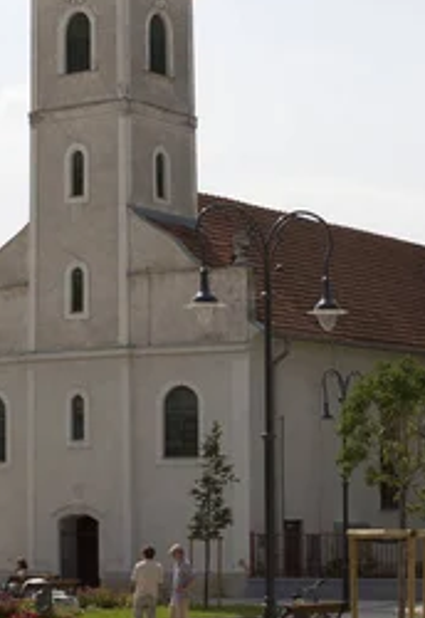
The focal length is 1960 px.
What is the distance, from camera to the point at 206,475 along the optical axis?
4675 centimetres

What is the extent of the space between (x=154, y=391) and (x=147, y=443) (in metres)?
1.35

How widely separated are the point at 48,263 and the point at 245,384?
24.0 ft

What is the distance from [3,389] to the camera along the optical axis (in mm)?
53507

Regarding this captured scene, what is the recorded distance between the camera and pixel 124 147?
5147 cm

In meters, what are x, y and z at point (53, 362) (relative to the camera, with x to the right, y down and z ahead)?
(-4.24, 1.41, 52.43)

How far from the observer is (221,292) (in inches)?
1964

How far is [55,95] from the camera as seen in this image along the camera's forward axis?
5338cm

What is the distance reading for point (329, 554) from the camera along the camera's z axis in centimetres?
5003

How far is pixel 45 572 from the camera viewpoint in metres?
51.3

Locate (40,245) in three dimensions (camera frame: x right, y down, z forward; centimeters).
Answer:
(-463, -170, 5315)

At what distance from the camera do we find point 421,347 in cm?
5608

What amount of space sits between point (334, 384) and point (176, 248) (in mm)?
5760

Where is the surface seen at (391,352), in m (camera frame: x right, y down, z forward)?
(5.03, 1.21, 54.81)

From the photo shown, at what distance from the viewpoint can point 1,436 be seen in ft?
176

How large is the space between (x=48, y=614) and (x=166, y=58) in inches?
827

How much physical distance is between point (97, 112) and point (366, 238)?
42.8 ft

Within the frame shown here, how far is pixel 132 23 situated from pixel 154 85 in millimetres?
1843
